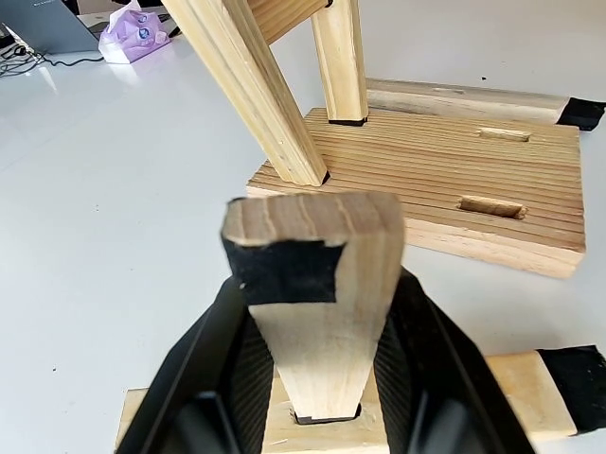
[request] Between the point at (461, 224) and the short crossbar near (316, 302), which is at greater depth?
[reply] The point at (461, 224) is more distant.
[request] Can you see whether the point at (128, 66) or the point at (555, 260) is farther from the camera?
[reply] The point at (128, 66) is deeper.
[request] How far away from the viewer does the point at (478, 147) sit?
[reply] Estimated at 20.6 cm.
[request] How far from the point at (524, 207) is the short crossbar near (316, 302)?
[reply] roughly 17.0 cm
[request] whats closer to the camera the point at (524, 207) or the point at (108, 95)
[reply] I'd say the point at (524, 207).
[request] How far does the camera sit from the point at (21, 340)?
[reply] Somewhere near 18.6 cm.
